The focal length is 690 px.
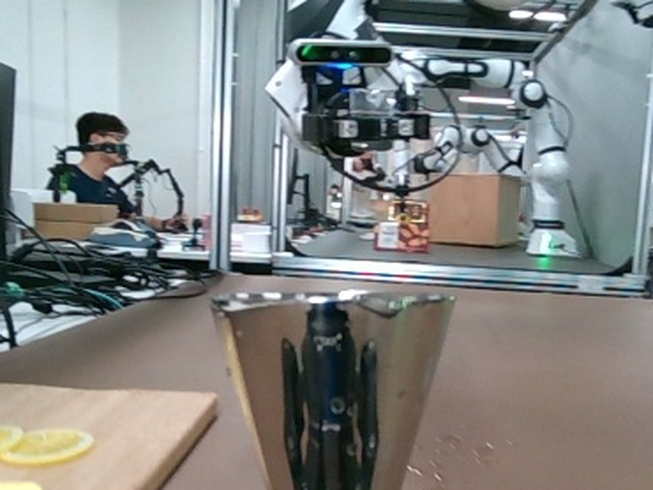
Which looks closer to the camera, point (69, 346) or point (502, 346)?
point (69, 346)

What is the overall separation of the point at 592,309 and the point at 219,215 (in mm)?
893

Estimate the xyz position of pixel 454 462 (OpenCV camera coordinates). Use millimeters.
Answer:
(99, 168, 510)

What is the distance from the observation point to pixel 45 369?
74.5 cm

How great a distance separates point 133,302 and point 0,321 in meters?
0.274

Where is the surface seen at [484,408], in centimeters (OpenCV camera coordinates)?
(15.7, 16.2, 65.7)

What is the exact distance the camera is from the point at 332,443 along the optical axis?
11.4cm

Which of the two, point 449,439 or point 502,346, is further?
point 502,346

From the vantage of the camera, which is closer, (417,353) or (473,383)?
(417,353)

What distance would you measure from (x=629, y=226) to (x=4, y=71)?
195.6cm

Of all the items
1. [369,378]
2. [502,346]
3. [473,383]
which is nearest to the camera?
[369,378]

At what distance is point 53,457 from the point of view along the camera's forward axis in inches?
17.50

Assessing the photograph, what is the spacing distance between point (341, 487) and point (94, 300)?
1.112 m

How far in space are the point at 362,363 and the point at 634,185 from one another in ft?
8.087

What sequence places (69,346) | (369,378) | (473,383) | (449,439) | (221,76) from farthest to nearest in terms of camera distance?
(221,76)
(69,346)
(473,383)
(449,439)
(369,378)

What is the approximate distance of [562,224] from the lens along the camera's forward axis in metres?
2.946

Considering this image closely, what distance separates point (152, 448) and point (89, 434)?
0.160ft

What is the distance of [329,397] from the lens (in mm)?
114

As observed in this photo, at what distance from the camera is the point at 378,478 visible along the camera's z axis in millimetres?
116

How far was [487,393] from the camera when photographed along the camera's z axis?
709mm

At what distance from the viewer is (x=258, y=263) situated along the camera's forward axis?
231.6cm

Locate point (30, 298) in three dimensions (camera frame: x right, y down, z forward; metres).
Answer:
(-0.457, 0.086, 1.098)

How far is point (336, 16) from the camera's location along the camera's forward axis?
822 millimetres
